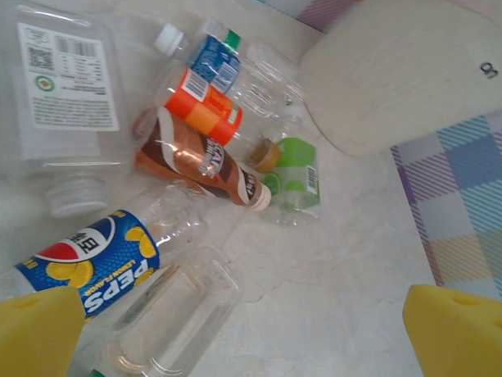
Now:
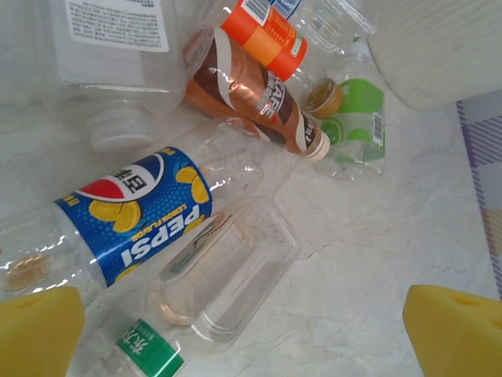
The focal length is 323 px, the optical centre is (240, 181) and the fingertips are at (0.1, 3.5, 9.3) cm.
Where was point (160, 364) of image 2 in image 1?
out of view
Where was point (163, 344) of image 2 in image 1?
out of view
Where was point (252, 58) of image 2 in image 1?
[193, 129]
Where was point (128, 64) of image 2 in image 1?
[83, 143]
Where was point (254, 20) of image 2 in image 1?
[193, 98]
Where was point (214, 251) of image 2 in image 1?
[163, 299]
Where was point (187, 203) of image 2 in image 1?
[135, 259]
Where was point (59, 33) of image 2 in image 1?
[23, 123]
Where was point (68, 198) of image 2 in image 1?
[27, 262]
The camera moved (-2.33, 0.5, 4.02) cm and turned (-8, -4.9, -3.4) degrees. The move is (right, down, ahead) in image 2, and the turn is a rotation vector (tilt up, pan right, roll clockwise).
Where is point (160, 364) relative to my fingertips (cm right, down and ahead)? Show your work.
Match in image 1: out of view, so can't triangulate
Depth ~ 17.5 cm
Right of the camera ~ -4.4 cm
Down from the camera ~ 10.1 cm
From the fingertips = (right, down, depth) - fingertips = (-4.4, 10.1, 17.5) - (0.1, 3.5, 9.3) = (-4.5, 6.6, 8.2) cm
Is that point where the fingertips would close? no
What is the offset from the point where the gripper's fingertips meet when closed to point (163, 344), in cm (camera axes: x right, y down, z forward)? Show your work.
Match in image 1: out of view, so can't triangulate
Depth ~ 18.0 cm
Right of the camera = (x - centre x) * depth / focal length = (163 - 240) * 18.0 / 323 = -4.3 cm
Down from the camera = (y - centre y) * depth / focal length = (344 - 181) * 18.0 / 323 = 9.1 cm
From the fingertips = (right, down, depth) - fingertips = (-4.3, 9.1, 18.0) - (0.1, 3.5, 9.3) = (-4.4, 5.6, 8.7) cm
Is that point where the fingertips would close? no
